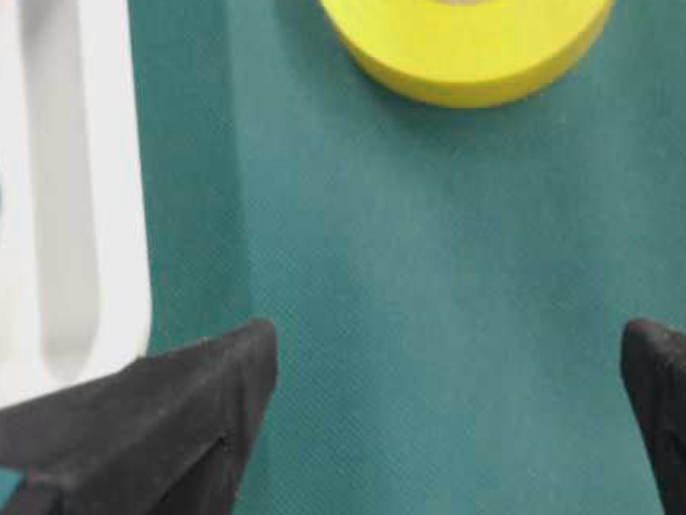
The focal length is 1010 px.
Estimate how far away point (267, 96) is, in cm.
25.1
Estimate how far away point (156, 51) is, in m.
0.25
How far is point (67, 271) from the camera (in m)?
0.25
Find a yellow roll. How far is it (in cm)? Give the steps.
Pixel: (553, 26)
Opposite edges: (329, 19), (605, 19)
Apparent size = 605 - 329 = 276 px
Actual size: about 6.4 cm
Distance = focal length * actual size / apparent size = 1010 * 6.4 / 276 = 23.4 cm
